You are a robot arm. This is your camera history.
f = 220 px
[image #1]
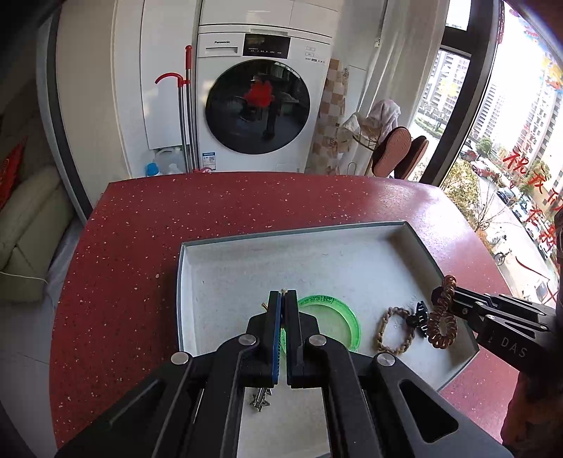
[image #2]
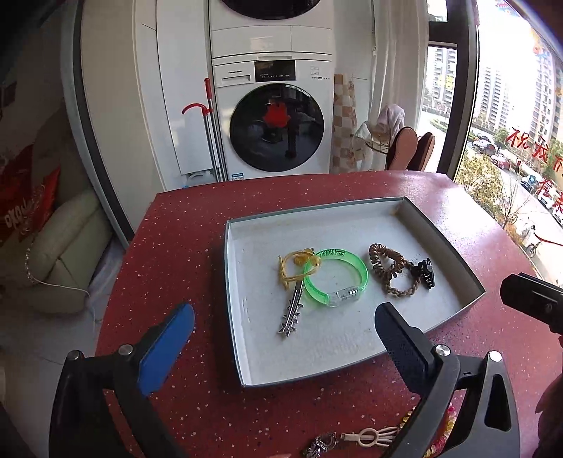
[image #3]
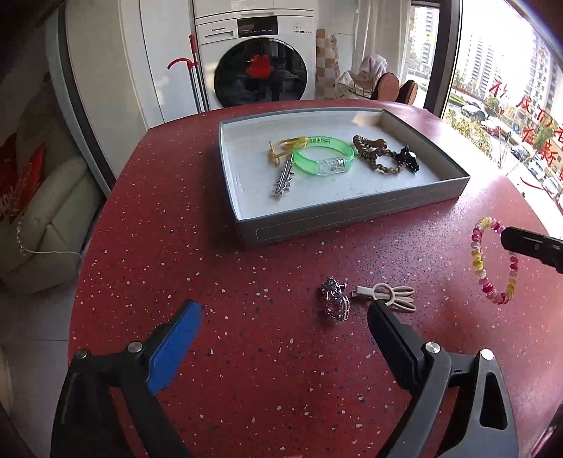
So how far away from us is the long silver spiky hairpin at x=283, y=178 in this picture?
Estimated at 8.7 inches.
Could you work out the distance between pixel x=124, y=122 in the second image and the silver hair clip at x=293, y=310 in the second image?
35.0 inches
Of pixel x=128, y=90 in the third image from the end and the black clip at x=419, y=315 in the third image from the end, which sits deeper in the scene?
Probably pixel x=128, y=90 in the third image from the end.
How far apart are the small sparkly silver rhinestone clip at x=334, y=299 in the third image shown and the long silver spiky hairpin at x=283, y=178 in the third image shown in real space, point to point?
approx 5.4 inches
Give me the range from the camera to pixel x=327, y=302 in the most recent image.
Estimated at 5.8 inches.
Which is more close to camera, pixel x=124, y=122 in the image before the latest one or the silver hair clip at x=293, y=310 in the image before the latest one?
Looks like the silver hair clip at x=293, y=310 in the image before the latest one.
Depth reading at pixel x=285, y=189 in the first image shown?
Looks like 13.3 inches.
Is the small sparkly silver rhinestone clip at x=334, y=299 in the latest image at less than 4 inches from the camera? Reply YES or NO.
NO
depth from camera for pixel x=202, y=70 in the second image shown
I'd say 29.0 inches.
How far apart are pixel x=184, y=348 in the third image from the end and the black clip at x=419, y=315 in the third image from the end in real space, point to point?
They're about 9.1 inches apart.
